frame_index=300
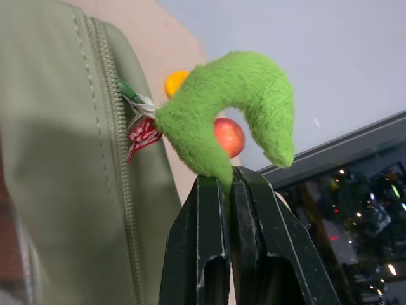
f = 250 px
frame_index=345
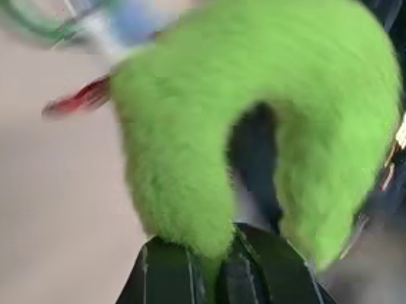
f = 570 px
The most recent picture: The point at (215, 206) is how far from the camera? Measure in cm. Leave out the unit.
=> 8
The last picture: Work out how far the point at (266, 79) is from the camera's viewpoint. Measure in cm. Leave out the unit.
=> 9
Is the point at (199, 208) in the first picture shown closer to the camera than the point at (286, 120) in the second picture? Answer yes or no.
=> yes
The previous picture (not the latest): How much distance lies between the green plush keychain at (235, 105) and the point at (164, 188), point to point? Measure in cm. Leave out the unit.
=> 5
